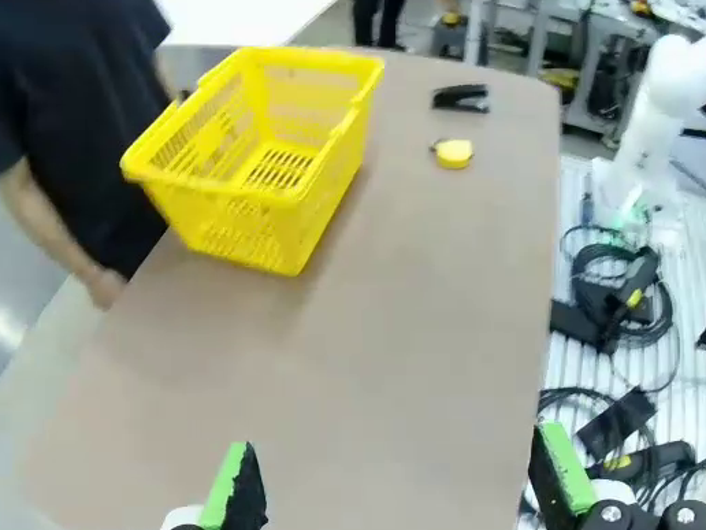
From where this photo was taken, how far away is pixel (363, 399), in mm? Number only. 574
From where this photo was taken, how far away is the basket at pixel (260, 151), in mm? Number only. 877
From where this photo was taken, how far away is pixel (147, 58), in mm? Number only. 741
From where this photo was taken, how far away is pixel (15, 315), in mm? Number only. 1751
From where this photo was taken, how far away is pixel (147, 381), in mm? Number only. 587
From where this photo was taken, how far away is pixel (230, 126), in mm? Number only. 785
